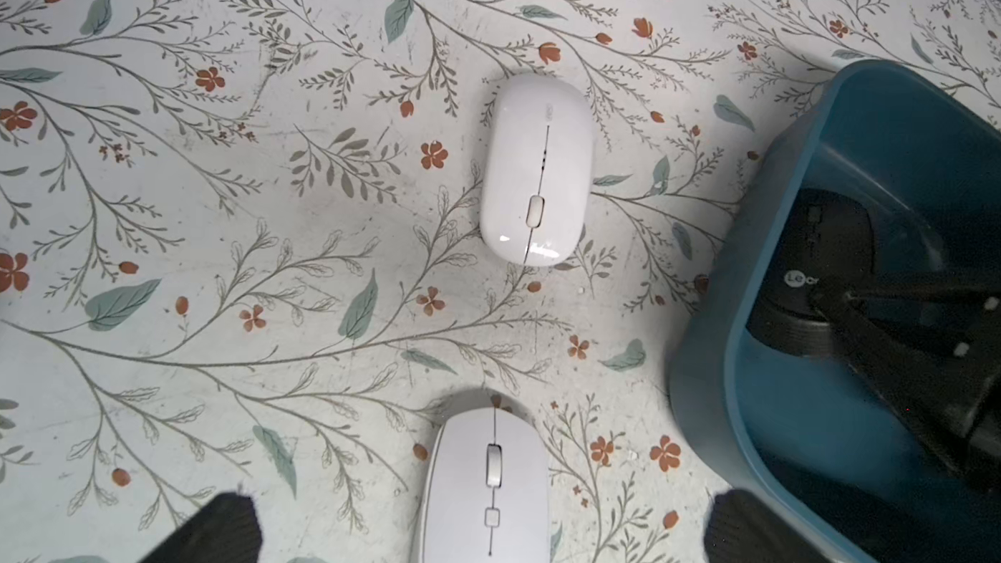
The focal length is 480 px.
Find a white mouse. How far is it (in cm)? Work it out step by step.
Position in the image: (479, 551)
Opposite edges: (415, 535), (549, 548)
Span in the image = sqrt((549 - 415)^2 + (548 - 535)^2) = 135 px
True span: about 5.9 cm
Distance from the camera = focal length * true span / span in the image = 480 * 5.9 / 135 = 21.0 cm
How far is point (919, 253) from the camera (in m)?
0.320
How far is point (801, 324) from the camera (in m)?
0.252
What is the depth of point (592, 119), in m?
0.275
